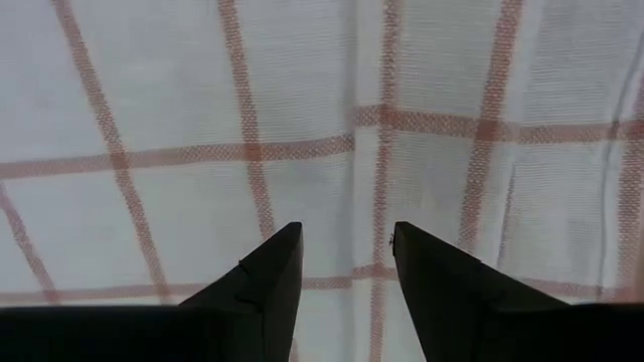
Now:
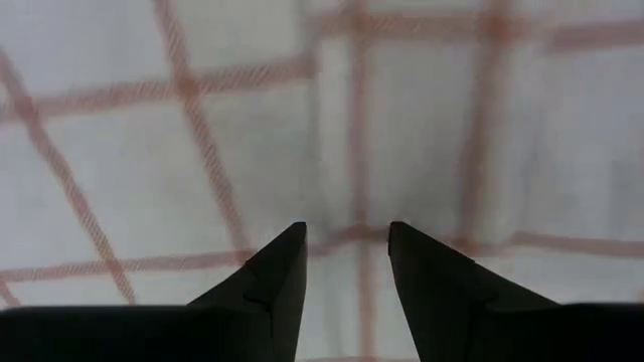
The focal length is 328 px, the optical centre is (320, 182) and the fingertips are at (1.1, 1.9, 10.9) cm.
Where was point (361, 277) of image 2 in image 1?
[376, 307]
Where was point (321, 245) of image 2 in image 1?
[346, 278]
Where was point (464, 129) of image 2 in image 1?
[461, 198]
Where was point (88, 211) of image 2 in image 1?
[150, 241]
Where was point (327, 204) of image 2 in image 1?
[353, 246]
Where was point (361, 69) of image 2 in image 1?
[387, 149]
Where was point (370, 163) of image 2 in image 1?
[389, 216]
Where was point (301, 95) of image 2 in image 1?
[339, 164]
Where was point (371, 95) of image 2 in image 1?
[393, 167]
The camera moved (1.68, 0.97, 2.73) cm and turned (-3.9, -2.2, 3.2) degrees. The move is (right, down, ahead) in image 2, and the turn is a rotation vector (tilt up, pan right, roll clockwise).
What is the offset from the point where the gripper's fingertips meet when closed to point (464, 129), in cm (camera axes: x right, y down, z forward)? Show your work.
In image 1: (461, 198)
Lens distortion: small
Corrected for the turn = (461, 198) rotated by (3.9, 2.2, -3.2) degrees = (476, 167)
Shift in y = 167 - 129 = 38 px
Pixels from centre = 167 - 182 = -15 px
Depth = (focal length * move down - pixels from centre * move ahead) / shift = (328 * 0.97 - (-15) * 2.73) / 38 = (318.16 - (-40.95)) / 38 = 359.11 / 38 = 9.5 cm
Right of the camera = (x - centre x) * depth / focal length = (464 - 320) * 9.5 / 328 = 4.2 cm
Down from the camera = (y - centre y) * depth / focal length = (129 - 182) * 9.5 / 328 = -1.5 cm
Offset = (right, down, depth) - fingertips = (4.2, -1.5, 9.5) - (1.1, 1.9, 10.9) = (3.1, -3.4, -1.4) cm
Between the fingers? no
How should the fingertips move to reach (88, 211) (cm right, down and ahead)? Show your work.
In image 1: (150, 241)
Lens distortion: small
Corrected for the turn = (150, 241) rotated by (3.9, 2.2, -3.2) degrees = (170, 226)
Shift in x = 170 - 88 = 82 px
Pixels from centre = 170 - 320 = -150 px
Depth = (focal length * move right - pixels from centre * move ahead) / shift = (328 * 1.68 - (-150) * 2.73) / 82 = (551.04 - (-409.5)) / 82 = 960.54 / 82 = 11.7 cm
Right of the camera = (x - centre x) * depth / focal length = (88 - 320) * 11.7 / 328 = -8.3 cm
Down from the camera = (y - centre y) * depth / focal length = (211 - 182) * 11.7 / 328 = 1.0 cm
Offset = (right, down, depth) - fingertips = (-8.3, 1.0, 11.7) - (1.1, 1.9, 10.9) = (-9.4, -0.9, 0.8) cm
Between the fingers? no
